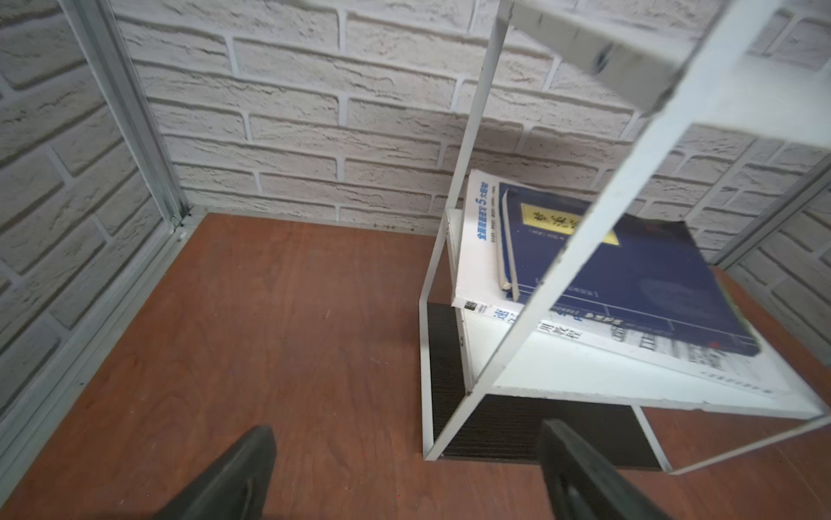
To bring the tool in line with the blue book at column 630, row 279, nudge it right.
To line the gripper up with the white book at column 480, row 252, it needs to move 2.5 inches to the right.
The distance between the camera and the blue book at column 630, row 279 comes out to 9.5 inches.
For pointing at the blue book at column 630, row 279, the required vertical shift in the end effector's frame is down.
